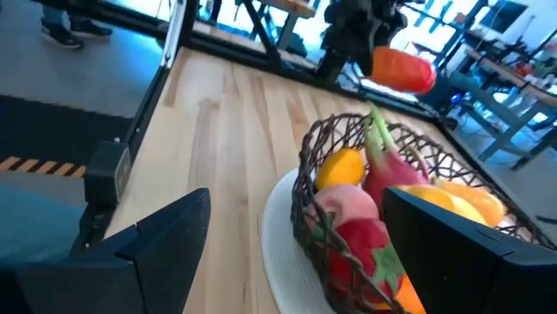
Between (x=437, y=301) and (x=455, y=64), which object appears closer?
(x=437, y=301)

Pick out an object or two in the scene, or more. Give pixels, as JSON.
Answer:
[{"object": "basket", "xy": [306, 166]}]

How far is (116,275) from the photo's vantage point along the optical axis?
0.053 m

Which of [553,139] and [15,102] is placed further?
[553,139]

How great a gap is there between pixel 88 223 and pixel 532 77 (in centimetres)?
449.3

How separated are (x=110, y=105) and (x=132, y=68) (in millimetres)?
482

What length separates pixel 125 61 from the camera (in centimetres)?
206.3

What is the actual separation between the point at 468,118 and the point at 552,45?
43.61 inches

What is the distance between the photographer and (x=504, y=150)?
11.151 ft

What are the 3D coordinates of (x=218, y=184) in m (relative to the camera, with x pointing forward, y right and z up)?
(0.357, -0.074, -0.033)

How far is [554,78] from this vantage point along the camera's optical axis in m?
3.194

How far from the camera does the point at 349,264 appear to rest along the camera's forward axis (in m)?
0.231

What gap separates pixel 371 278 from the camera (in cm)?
22.2

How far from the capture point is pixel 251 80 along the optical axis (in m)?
0.610

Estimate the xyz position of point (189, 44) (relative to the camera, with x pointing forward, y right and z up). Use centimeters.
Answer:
(61.0, -18.9, 24.7)

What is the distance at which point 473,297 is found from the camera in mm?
65

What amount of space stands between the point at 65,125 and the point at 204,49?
49.26 inches
